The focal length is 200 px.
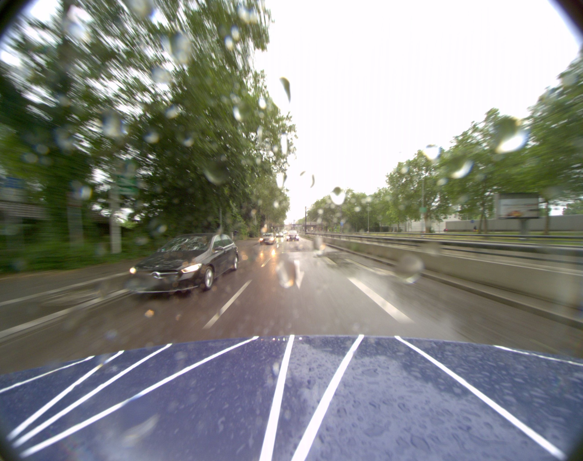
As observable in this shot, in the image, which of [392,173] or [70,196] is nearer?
[70,196]

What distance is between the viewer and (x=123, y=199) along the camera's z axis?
47.3 feet

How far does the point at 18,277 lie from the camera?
720cm

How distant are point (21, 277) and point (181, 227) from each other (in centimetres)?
919

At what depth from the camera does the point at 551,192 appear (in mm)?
32818

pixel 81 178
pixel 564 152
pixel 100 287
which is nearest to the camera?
pixel 100 287

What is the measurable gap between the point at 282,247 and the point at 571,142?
23195 mm

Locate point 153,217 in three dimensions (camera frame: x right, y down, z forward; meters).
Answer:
(-10.06, -1.13, 14.75)

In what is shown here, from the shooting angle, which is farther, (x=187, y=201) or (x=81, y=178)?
(x=187, y=201)

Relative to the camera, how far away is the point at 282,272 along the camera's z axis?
8.14 meters

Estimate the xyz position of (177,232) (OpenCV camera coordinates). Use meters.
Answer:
(-8.71, -0.03, 15.44)

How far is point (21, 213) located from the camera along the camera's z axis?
32.1 feet

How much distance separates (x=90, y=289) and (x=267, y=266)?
594cm

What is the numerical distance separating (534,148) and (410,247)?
2109cm

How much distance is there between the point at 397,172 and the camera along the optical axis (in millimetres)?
48041

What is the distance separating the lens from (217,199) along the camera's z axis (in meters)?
19.3

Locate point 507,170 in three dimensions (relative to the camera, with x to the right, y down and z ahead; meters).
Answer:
(27.37, -7.87, 26.11)

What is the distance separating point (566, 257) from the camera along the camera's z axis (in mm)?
9010

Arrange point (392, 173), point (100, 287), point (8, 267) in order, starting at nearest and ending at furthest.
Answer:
point (100, 287), point (8, 267), point (392, 173)

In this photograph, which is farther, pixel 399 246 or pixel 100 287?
pixel 399 246

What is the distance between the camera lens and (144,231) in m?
13.3

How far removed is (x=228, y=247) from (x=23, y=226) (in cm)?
962

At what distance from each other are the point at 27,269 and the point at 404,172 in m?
56.7
